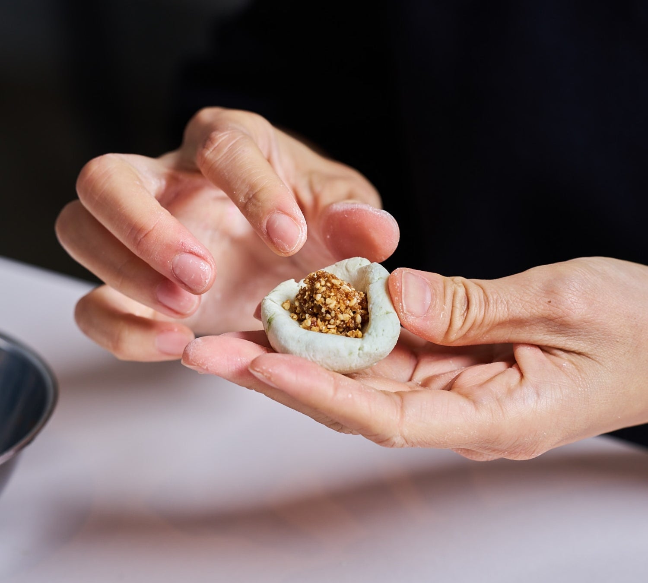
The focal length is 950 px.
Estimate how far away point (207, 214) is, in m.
0.388
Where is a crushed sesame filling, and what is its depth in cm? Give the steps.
Location: (329, 305)
Endpoints: (286, 300), (368, 318)
Apparent span = √((368 − 286)² + (318 − 300)²) = 84 px
Physical span ≈ 2.8 cm
Depth = focal length × physical span / apparent span = 950 × 2.8 / 84 = 31.7 cm
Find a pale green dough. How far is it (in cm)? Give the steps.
Location: (336, 344)
Endpoints: (266, 332), (395, 312)
Apparent span = √((395 − 266)² + (332 − 312)²) = 131 px
Physical span ≈ 4.1 cm
Depth = focal length × physical span / apparent span = 950 × 4.1 / 131 = 29.7 cm
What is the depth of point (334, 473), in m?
0.350
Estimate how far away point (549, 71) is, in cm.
42.9
